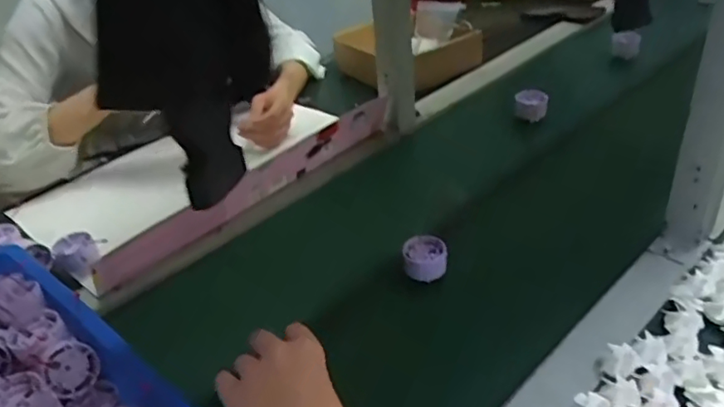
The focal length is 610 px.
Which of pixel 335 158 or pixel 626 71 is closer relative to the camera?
pixel 335 158

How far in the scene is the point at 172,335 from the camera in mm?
681

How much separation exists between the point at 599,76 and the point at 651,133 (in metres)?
0.140

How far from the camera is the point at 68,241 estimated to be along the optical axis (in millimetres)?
732

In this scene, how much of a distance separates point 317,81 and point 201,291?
1.949 ft

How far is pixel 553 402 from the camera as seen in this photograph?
507mm

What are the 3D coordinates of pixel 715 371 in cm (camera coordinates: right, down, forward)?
(29.8, 14.2, 51.4)

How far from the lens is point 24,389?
19.36 inches

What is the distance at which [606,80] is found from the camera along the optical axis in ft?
3.674

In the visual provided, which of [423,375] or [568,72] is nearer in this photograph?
[423,375]

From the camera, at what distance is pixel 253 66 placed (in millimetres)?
1058

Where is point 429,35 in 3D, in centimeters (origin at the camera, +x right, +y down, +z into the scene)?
(13.7, -34.0, 123.3)

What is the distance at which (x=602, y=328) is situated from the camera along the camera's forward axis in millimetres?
595

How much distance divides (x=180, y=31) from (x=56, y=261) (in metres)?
0.473

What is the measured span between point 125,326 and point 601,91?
0.896m

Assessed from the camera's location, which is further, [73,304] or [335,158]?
[335,158]

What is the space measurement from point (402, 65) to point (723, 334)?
54.8 centimetres

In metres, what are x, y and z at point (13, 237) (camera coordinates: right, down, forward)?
(-0.440, 0.044, 0.770)

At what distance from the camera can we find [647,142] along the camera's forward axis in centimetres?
107.7

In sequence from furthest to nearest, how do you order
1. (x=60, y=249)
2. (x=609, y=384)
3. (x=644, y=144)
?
(x=644, y=144) > (x=60, y=249) > (x=609, y=384)

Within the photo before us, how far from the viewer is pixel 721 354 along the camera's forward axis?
52.6cm

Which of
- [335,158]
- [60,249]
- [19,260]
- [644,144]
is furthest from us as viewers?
[644,144]

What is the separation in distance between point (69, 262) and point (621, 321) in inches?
24.28
